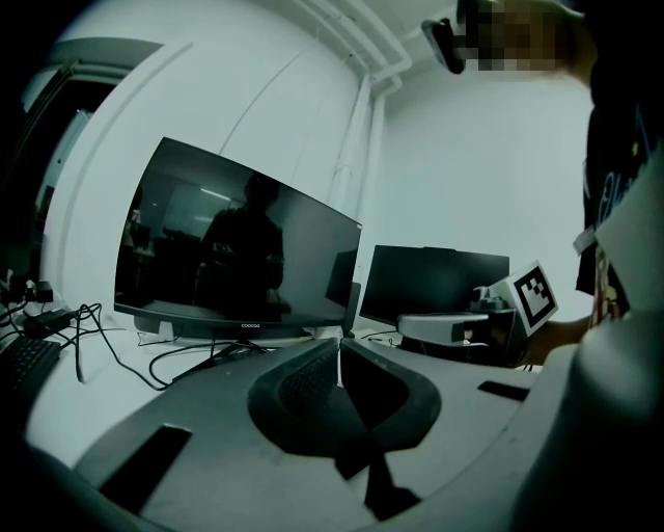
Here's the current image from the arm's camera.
**How much is the distance from the point at (457, 155) to the monitor at (233, 250) (cm)?**
121.9 cm

**How much is the distance from the point at (199, 223) to the point at (349, 200) (cm)?**
73.6 cm

**How much is the distance from the point at (405, 196) to the point at (354, 139) (cm)?**
46.1 cm

**How much is the distance from the point at (320, 187) to the point at (327, 296) (cm)?**
53.9 cm

**Estimate the camera's range to the point at (457, 155). [cm]**
69.5 cm

**Is the monitor at (233, 250) less than 39 cm away from where the picture was taken?**
Yes

